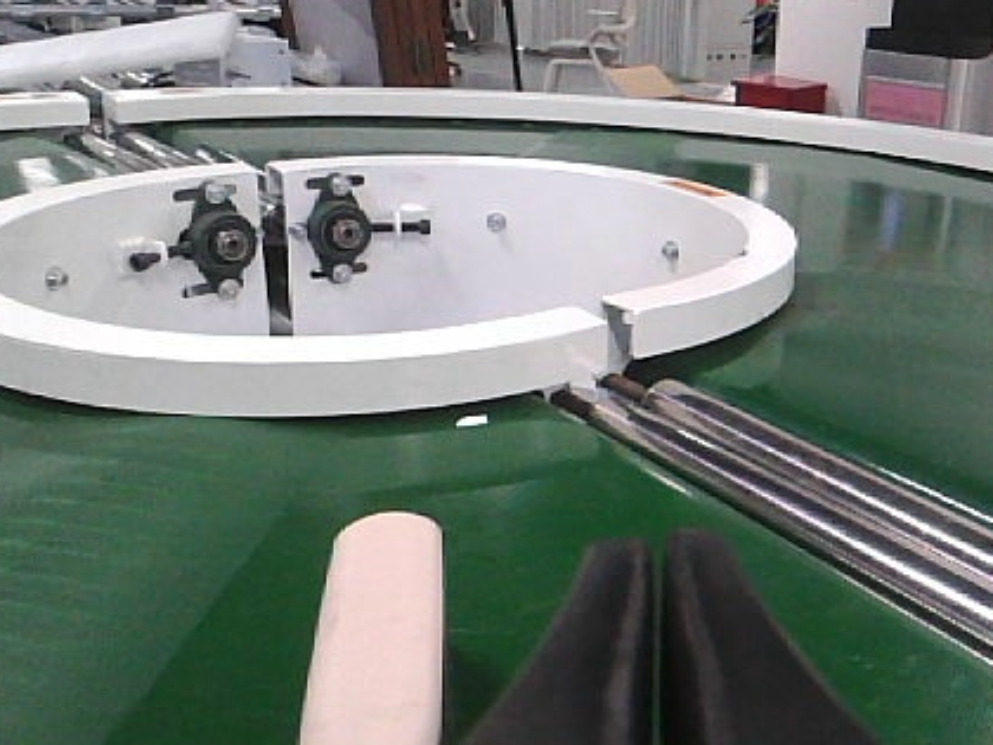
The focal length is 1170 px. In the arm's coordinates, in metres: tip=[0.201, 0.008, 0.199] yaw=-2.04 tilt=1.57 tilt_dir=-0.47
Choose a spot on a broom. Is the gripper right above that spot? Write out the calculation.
Broom: at (377, 687)
Where the gripper would land: below the image
Error right in the image ~ -0.066 m
Error up in the image ~ 0.164 m
Image right, in the arm's axes = (cos(yaw), sin(yaw)) = (cos(-2.04), sin(-2.04)) = (-0.452, -0.892)
Image up, in the arm's axes = (-sin(yaw), cos(yaw)) = (0.892, -0.452)
Move = error right * image right + error up * image up = -0.066 * (-0.452, -0.892) + 0.164 * (0.892, -0.452) = (0.176, -0.015) m
Goal = tip + move = (0.201, 0.008) + (0.176, -0.015) = (0.377, -0.007) m
Length of the move = sqrt(0.176**2 + (-0.015)**2) = 0.177 m
Lined up (within 0.02 m)? 0.177 >= 0.02, so no
